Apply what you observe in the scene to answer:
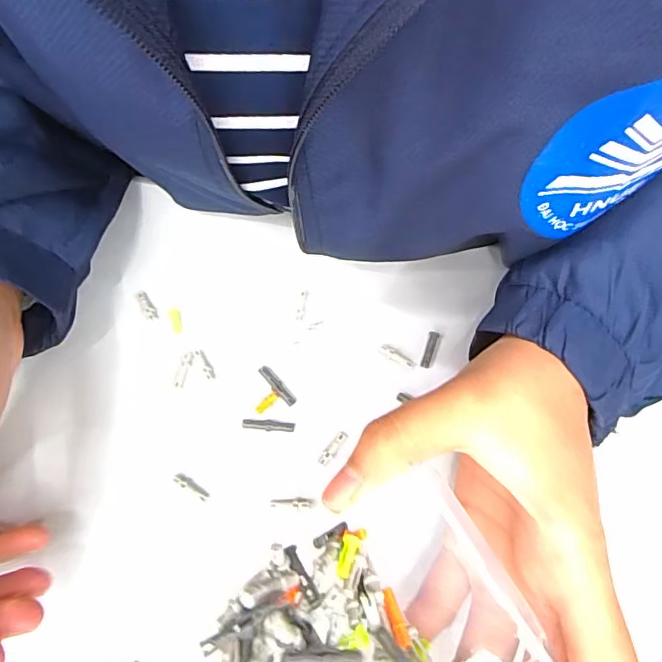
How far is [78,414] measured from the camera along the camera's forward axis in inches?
9.93

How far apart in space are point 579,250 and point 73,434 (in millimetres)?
242

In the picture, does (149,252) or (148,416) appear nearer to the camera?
(148,416)

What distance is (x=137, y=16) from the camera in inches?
4.78

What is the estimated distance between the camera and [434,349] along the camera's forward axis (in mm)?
265

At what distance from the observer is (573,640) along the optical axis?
15.1 cm

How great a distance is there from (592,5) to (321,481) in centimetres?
19.9

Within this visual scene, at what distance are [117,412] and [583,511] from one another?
0.687 feet

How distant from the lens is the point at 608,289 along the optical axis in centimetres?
20.3

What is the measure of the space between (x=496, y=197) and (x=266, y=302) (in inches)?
5.36

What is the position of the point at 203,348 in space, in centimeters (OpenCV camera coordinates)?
(-6.4, 0.9, 26.1)

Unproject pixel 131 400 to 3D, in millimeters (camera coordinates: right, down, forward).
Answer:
(-100, 35, 257)

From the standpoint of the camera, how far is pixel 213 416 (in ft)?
0.82

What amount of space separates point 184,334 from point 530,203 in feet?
0.57

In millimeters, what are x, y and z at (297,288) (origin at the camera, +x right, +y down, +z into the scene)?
(-18, -23, 275)

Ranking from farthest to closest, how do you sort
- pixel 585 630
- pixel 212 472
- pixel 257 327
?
pixel 257 327
pixel 212 472
pixel 585 630

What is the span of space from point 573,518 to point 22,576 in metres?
0.20

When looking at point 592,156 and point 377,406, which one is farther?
point 377,406

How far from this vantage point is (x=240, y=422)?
248mm

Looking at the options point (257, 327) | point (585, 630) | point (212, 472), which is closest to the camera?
point (585, 630)

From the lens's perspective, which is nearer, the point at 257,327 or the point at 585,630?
the point at 585,630

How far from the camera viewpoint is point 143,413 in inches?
10.01

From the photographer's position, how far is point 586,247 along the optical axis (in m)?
0.21
